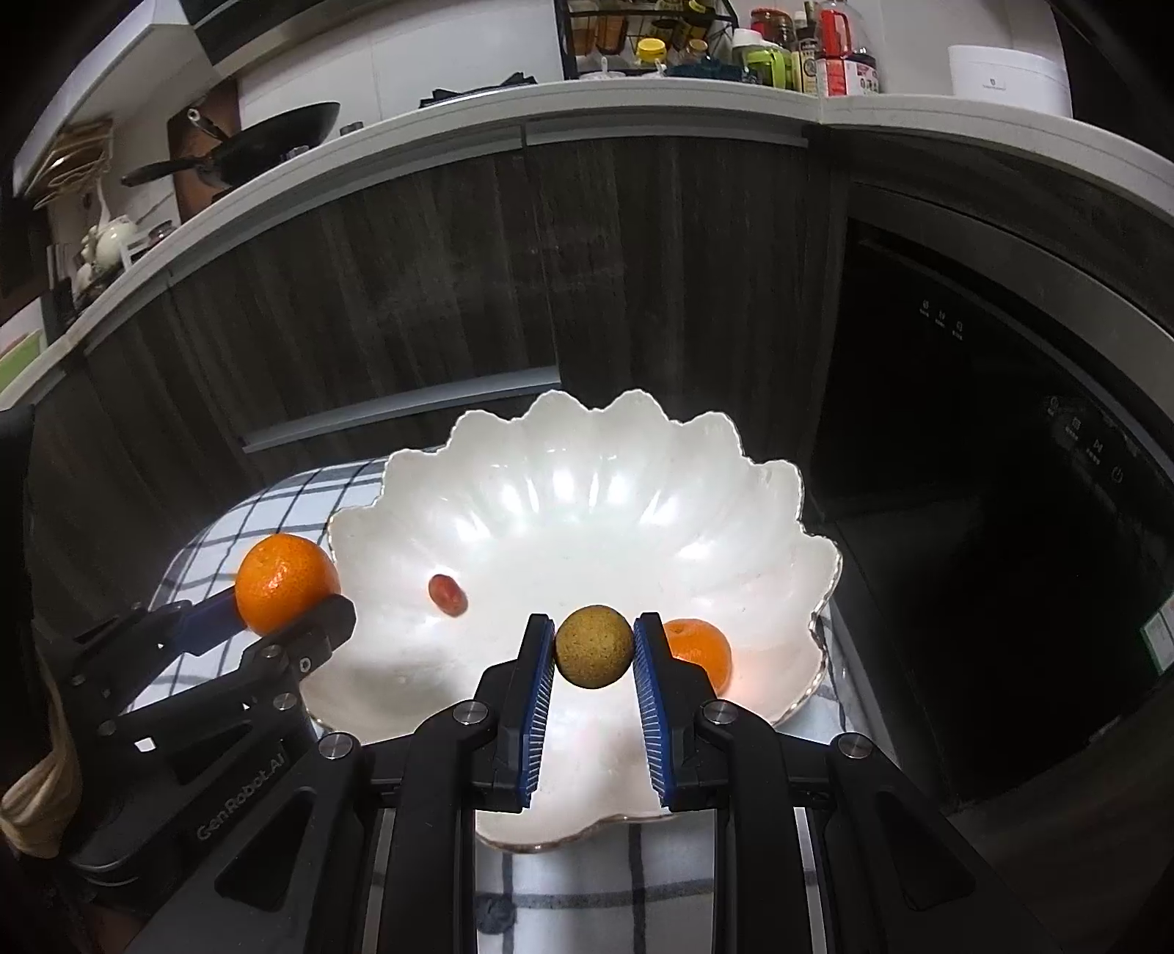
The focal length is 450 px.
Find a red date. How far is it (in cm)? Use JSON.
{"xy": [446, 594], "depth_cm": 26.5}
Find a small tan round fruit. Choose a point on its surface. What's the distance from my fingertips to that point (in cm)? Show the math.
Where the fingertips would meet: at (596, 630), depth ≈ 12.9 cm
Small tan round fruit: at (593, 641), depth ≈ 11.1 cm
Ahead = object depth − fingertip depth = 11.1 − 12.9 = -1.8 cm
Right of the fingertips ≈ -0.1 cm
Down from the fingertips ≈ -0.2 cm
Straight-line distance = √(ahead² + right² + down²) = √((-1.8)² + (-0.1)² + (-0.2)²) = 1.8 cm
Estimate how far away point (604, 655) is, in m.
0.109
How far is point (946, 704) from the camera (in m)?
0.387
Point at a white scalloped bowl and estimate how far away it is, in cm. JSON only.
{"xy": [552, 511], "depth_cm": 32.4}
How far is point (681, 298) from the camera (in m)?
0.558
